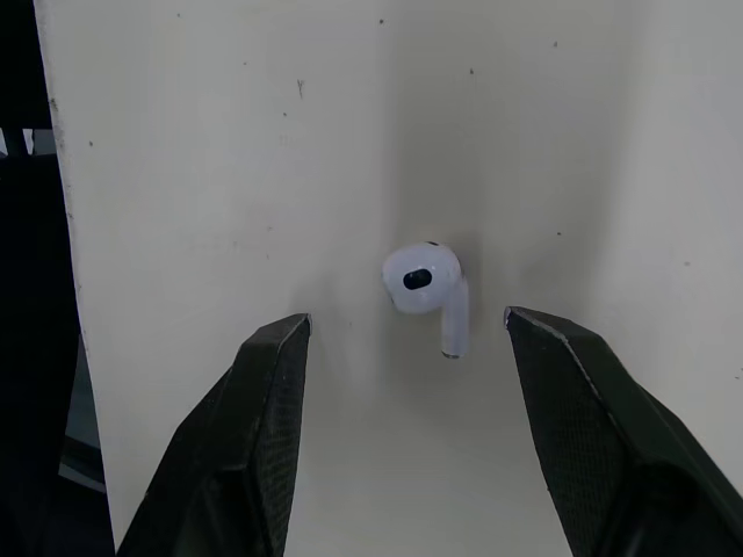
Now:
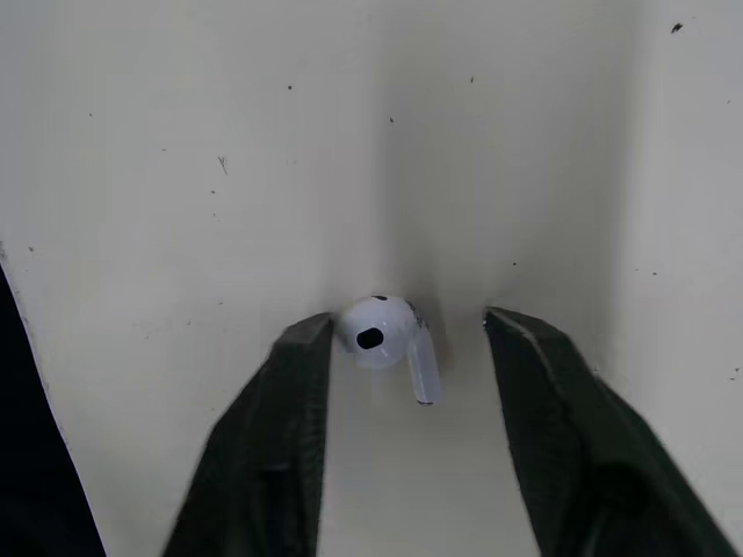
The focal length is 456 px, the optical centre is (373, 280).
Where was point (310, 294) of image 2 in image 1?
[360, 233]
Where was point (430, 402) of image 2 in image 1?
[456, 355]
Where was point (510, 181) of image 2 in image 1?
[571, 153]
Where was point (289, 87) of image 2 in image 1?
[380, 24]
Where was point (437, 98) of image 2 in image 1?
[520, 59]
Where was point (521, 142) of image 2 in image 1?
[590, 116]
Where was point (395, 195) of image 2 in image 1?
[460, 149]
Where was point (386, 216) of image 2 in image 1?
[447, 168]
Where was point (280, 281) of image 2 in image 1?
[333, 216]
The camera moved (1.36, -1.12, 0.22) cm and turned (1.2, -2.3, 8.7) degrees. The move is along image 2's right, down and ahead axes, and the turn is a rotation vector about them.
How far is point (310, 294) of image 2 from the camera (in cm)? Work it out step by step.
In image 1: (360, 233)
Lens distortion: small
With the camera's turn undone = (360, 233) rotated by (-1.2, 2.3, -8.7) degrees = (372, 244)
Parallax in x = 372 - 310 = 62 px
Pixels from centre = 372 - 373 = -1 px
Depth = (focal length * move right - pixels from centre * move ahead) / parallax = (456 * 1.36 - (-1) * 0.22) / 62 = (620.16 - (-0.22)) / 62 = 620.38 / 62 = 10.0 cm
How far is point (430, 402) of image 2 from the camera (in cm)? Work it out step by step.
In image 1: (456, 355)
Lens distortion: small
With the camera's turn undone = (456, 355) rotated by (-1.2, 2.3, -8.7) degrees = (487, 351)
Parallax in x = 487 - 430 = 57 px
Pixels from centre = 487 - 373 = 114 px
Depth = (focal length * move right - pixels from centre * move ahead) / parallax = (456 * 1.36 - 114 * 0.22) / 57 = (620.16 - 25.08) / 57 = 595.08 / 57 = 10.4 cm
